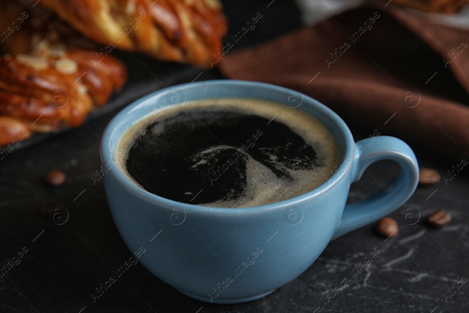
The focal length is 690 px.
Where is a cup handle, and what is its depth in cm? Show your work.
Pixel: (390, 192)
Endpoints: (335, 238), (401, 140)
Apparent size = sqrt((401 - 335)^2 + (238 - 140)^2) = 118 px
Real size ≈ 4.4 cm
Distance = focal length * real size / apparent size = 690 * 4.4 / 118 = 25.7 cm
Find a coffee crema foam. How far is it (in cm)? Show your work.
Pixel: (229, 152)
Endpoints: (116, 150), (337, 152)
Apparent size = sqrt((337 - 116)^2 + (152 - 150)^2) = 221 px
Real size ≈ 8.5 cm
Distance = focal length * real size / apparent size = 690 * 8.5 / 221 = 26.5 cm
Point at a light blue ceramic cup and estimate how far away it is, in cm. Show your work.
Pixel: (253, 230)
Endpoints: (117, 223), (417, 181)
Apparent size = sqrt((417 - 117)^2 + (223 - 181)^2) = 303 px
Real size ≈ 10.6 cm
Distance = focal length * real size / apparent size = 690 * 10.6 / 303 = 24.1 cm
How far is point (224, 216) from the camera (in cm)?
22.3
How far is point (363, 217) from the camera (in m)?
0.26
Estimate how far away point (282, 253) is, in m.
0.24
